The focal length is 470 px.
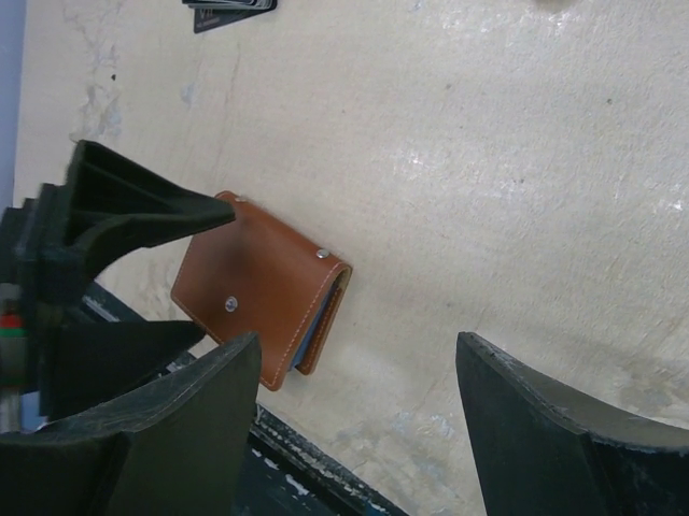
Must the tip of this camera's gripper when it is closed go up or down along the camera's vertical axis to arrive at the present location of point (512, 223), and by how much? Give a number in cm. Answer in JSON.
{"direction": "up", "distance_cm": 4.3}

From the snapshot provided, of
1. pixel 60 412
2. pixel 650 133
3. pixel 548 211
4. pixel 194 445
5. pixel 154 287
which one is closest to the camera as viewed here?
pixel 194 445

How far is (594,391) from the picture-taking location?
17.5 cm

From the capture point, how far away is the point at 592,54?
0.567 ft

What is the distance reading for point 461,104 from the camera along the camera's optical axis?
8.15 inches

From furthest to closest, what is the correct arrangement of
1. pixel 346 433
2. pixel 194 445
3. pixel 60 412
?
pixel 346 433 > pixel 60 412 > pixel 194 445

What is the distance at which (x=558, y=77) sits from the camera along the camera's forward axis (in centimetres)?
18.1

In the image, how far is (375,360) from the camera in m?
0.241

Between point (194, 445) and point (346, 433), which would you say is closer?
point (194, 445)

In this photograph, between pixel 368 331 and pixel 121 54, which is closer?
pixel 368 331

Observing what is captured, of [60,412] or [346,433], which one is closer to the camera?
[60,412]

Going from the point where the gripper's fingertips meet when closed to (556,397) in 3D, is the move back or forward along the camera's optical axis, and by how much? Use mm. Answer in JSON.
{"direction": "back", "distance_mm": 59}

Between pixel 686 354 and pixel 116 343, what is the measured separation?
0.892ft

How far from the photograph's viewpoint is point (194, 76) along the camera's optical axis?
13.14 inches

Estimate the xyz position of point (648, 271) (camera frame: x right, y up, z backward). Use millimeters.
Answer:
(109, -5, -163)

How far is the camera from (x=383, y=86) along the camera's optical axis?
0.233 metres

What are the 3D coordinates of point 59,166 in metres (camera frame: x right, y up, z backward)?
(-0.289, 0.093, -0.484)

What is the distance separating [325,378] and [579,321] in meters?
0.140

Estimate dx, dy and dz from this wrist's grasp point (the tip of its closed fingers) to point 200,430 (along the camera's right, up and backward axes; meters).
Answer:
(-0.032, -0.006, 0.054)

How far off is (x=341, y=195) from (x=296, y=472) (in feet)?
0.548

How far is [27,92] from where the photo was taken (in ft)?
1.759

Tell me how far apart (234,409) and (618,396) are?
0.463 ft

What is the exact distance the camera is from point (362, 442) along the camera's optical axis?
0.247 meters

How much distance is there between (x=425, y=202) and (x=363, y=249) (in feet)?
0.142

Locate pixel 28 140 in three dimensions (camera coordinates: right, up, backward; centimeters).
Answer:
(-35.6, 13.3, -53.7)

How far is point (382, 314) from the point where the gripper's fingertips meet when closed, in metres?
0.091

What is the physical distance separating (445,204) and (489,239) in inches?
1.04
